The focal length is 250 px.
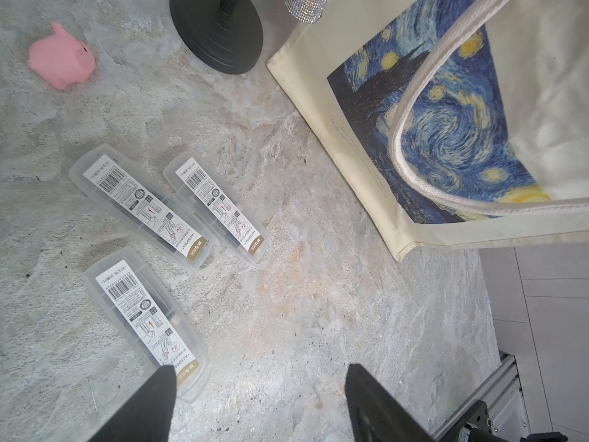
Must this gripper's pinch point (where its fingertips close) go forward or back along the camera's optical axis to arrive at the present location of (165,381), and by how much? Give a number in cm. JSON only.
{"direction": "back", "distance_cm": 1.7}

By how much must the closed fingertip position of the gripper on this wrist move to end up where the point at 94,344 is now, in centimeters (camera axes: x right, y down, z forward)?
(-14.8, 3.8, 8.2)

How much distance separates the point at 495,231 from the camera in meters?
0.32

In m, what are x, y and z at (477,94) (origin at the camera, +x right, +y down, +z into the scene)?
(0.148, -0.096, 0.229)

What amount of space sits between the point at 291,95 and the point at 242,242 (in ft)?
0.68

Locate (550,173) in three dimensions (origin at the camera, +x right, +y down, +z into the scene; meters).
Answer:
(0.205, -0.036, 0.232)

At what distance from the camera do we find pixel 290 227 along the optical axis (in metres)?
0.31

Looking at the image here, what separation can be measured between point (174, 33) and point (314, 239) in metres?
0.28

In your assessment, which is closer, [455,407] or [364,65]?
[364,65]

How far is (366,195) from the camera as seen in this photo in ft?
1.28

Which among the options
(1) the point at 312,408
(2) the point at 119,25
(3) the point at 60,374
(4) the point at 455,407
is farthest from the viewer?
(4) the point at 455,407

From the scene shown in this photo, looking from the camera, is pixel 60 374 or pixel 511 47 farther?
pixel 511 47

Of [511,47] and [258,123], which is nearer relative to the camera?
[511,47]

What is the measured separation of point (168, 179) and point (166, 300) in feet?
0.34

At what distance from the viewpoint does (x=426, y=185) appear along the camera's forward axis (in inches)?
10.68

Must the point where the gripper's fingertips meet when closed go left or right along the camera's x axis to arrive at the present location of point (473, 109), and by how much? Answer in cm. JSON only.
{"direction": "right", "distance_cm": 16.2}

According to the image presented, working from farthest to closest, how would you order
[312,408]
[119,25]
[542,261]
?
[542,261]
[312,408]
[119,25]

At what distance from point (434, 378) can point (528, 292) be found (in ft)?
1.17

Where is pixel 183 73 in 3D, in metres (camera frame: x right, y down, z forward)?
(-0.121, -0.149, 0.259)

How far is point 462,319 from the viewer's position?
54.2cm

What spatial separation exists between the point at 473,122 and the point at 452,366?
0.44 m

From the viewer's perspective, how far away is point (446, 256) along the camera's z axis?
0.54m

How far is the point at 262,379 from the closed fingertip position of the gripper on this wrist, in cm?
19.7

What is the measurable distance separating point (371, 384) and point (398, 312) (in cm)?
37.7

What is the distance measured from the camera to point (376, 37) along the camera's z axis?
9.94 inches

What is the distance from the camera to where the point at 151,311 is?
0.623ft

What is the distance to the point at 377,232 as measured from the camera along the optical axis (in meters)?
0.42
